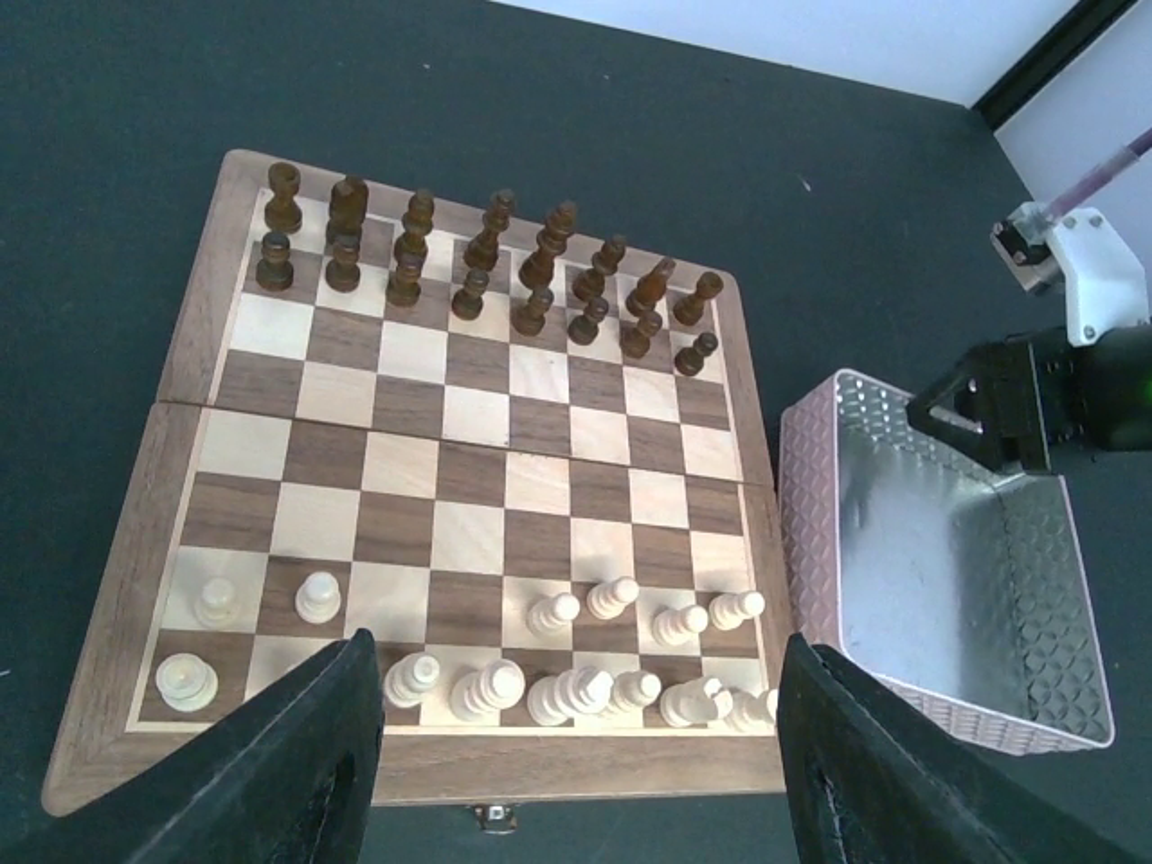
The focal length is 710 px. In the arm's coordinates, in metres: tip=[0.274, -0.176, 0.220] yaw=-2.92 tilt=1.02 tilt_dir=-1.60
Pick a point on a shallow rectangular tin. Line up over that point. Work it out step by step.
Shallow rectangular tin: pixel (938, 567)
Spot straight below the gripper: (372, 781)
Error right in the picture: about 0.310 m
Error up in the picture: about 0.126 m
Picture right, in the arm's axes = (cos(yaw), sin(yaw)) = (cos(-2.92), sin(-2.92)) = (-0.976, -0.220)
Picture up, in the arm's axes = (-sin(yaw), cos(yaw)) = (0.220, -0.976)
Move = error right * picture right + error up * picture up = 0.310 * (-0.976, -0.220) + 0.126 * (0.220, -0.976) = (-0.275, -0.191) m
New position = tip + move = (0.274, -0.176) + (-0.275, -0.191) = (-0.001, -0.367) m
Length of the move = sqrt((-0.275)^2 + (-0.191)^2) = 0.335 m
Already lined up (within 0.02 m)? 0.335 >= 0.02, so no
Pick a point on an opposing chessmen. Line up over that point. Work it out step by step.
Opposing chessmen: pixel (690, 359)
Spot straight below the gripper: (372, 781)
Error right in the picture: about 0.127 m
Error up in the picture: about 0.205 m
Picture right, in the arm's axes = (cos(yaw), sin(yaw)) = (cos(-2.92), sin(-2.92)) = (-0.976, -0.220)
Picture up, in the arm's axes = (-sin(yaw), cos(yaw)) = (0.220, -0.976)
Move = error right * picture right + error up * picture up = 0.127 * (-0.976, -0.220) + 0.205 * (0.220, -0.976) = (-0.079, -0.228) m
New position = tip + move = (0.274, -0.176) + (-0.079, -0.228) = (0.195, -0.404) m
Length of the move = sqrt((-0.079)^2 + (-0.228)^2) = 0.241 m
Already lined up (within 0.02 m)? 0.241 >= 0.02, so no
